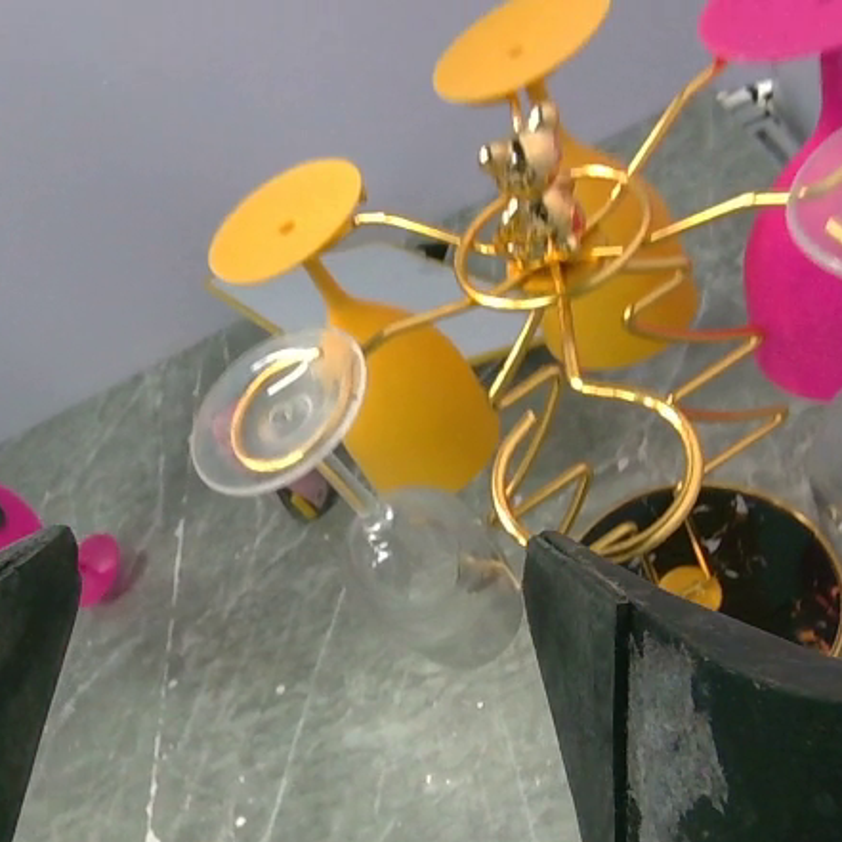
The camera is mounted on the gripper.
quick check: the pink disc at x=762, y=33 left or right of the tool tip
Answer: right
How far in front of the tool tip does the pink disc at x=762, y=33 sit along the gripper's axis, ignoring sideways offset (inches)? No need to be exact.
Answer: 7 inches
